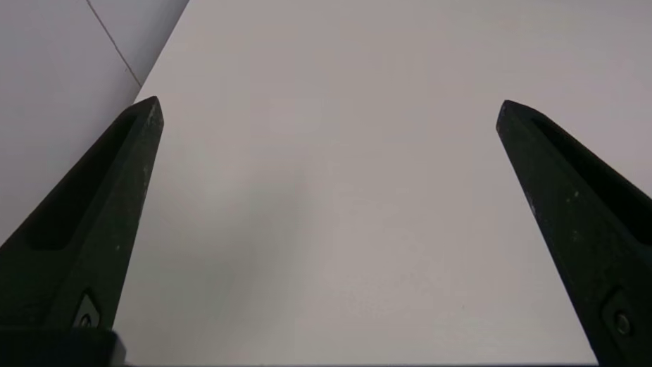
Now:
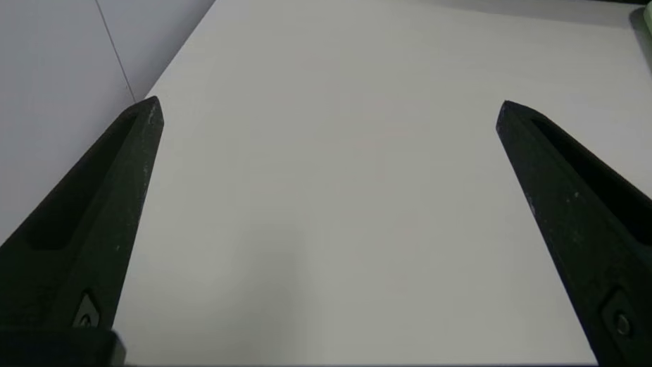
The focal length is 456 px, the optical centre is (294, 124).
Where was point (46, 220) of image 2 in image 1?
on the gripper
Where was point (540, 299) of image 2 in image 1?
[548, 304]
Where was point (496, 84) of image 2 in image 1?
[522, 55]
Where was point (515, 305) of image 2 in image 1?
[523, 310]
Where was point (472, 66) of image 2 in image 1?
[498, 33]
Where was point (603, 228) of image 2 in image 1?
on the gripper
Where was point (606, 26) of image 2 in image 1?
out of view
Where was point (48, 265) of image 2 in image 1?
on the gripper
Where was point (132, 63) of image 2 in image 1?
[133, 40]
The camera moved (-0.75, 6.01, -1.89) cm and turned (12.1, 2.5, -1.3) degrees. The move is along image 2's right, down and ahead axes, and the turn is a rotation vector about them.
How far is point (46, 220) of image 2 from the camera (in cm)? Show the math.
Same point in image 1: it moves with the camera, so can't triangulate
Depth ≈ 7.9 cm
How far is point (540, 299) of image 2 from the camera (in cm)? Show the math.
Same point in image 1: (548, 304)
Lens distortion: small
Corrected for the turn = (548, 304) rotated by (-12.1, -2.5, 1.3) degrees = (545, 427)
Disparity in y = 427 - 299 = 128 px
Pixels from centre = 427 - 124 = 303 px
Depth = (focal length * move down - pixels from centre * move ahead) / disparity = (456 * 6.01 - 303 * (-1.89)) / 128 = (2740.56 - (-572.67)) / 128 = 3313.23 / 128 = 25.9 cm
